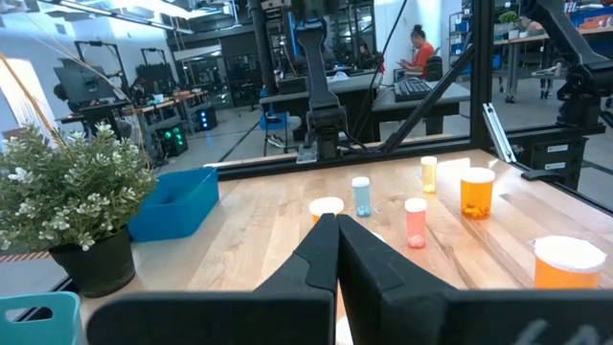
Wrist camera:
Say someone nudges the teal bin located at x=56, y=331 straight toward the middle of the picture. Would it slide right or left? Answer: right
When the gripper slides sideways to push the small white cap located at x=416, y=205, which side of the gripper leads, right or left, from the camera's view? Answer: right
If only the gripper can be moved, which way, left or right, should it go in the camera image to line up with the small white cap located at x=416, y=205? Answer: right
